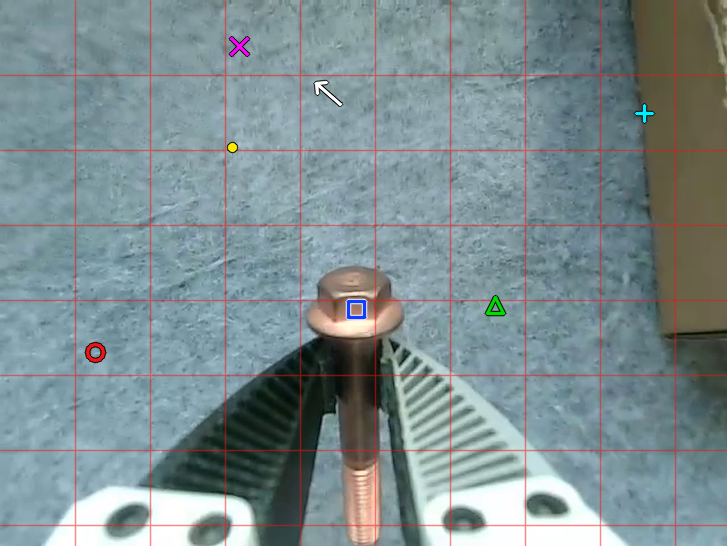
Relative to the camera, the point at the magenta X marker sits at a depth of 18.9 cm.
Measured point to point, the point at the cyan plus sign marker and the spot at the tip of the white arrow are 11.0 cm apart.
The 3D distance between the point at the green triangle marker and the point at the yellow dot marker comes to 10.5 cm.
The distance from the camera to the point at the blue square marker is 11.3 cm.
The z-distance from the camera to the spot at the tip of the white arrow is 18.3 cm.
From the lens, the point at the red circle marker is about 17.0 cm away.
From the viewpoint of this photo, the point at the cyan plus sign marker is 16.4 cm away.
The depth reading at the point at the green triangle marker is 16.3 cm.
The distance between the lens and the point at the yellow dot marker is 18.1 cm.
